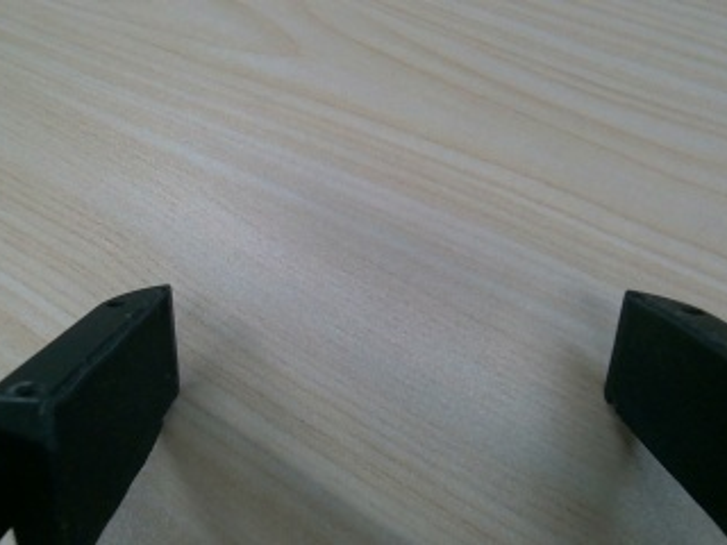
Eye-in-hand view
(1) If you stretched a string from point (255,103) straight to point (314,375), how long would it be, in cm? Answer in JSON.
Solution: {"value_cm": 7.9}
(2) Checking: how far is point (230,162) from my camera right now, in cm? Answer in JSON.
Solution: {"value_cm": 12.6}
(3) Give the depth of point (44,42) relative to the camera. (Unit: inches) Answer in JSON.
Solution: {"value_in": 5.7}
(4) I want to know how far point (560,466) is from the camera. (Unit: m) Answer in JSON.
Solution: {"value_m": 0.096}
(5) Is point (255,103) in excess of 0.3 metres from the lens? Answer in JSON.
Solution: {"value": false}
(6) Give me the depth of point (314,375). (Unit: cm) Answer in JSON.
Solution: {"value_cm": 10.2}
